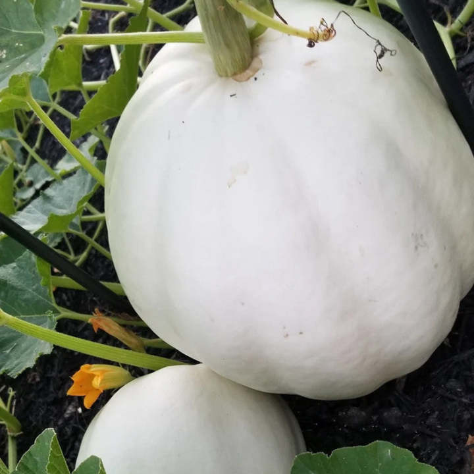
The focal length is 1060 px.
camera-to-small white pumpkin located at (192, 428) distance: 36.8 inches
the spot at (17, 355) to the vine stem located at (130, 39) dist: 13.3 inches
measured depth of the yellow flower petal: 38.8 inches
